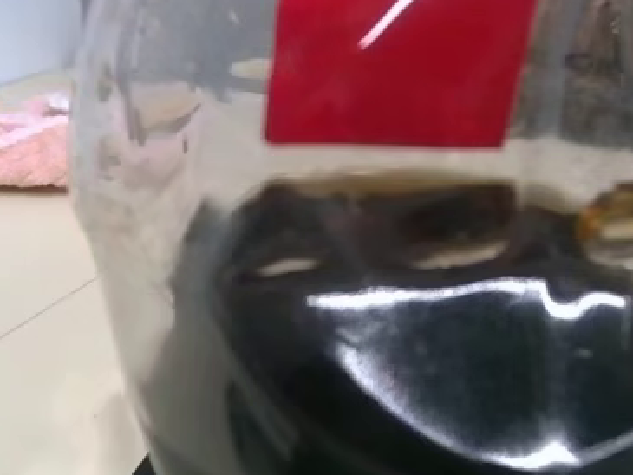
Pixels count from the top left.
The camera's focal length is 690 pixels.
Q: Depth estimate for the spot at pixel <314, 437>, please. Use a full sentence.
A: The camera sees the spot at pixel <314, 437> at a depth of 3.5 inches.
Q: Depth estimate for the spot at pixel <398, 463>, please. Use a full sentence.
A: The camera sees the spot at pixel <398, 463> at a depth of 3.3 inches.
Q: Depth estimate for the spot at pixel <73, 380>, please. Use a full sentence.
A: The camera sees the spot at pixel <73, 380> at a depth of 11.4 inches.
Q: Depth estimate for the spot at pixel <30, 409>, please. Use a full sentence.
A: The camera sees the spot at pixel <30, 409> at a depth of 10.7 inches.
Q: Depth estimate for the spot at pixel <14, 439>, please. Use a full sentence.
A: The camera sees the spot at pixel <14, 439> at a depth of 10.1 inches.
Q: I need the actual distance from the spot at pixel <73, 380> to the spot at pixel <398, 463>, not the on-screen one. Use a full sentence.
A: The spot at pixel <73, 380> and the spot at pixel <398, 463> are 9.4 inches apart.
